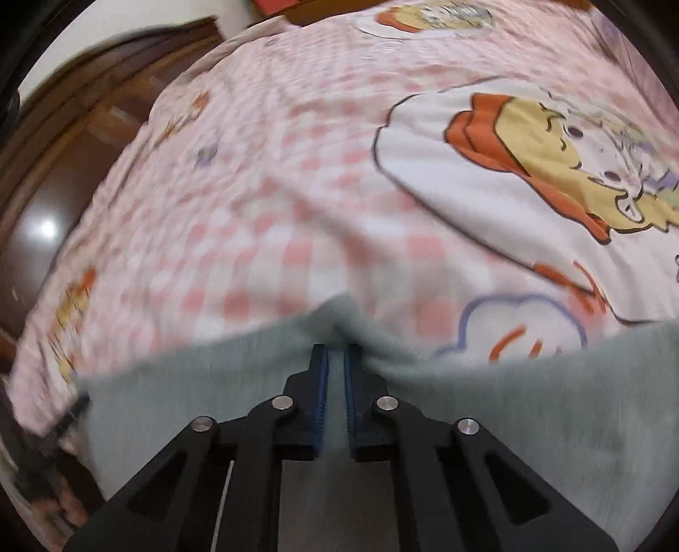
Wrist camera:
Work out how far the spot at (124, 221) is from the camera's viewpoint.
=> 0.312 metres
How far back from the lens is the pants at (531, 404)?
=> 0.068 metres
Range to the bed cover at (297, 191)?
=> 0.170 metres
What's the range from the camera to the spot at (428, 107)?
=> 0.187 metres
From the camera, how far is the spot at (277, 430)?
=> 0.065 metres
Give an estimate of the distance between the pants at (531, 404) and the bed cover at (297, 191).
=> 0.178 metres
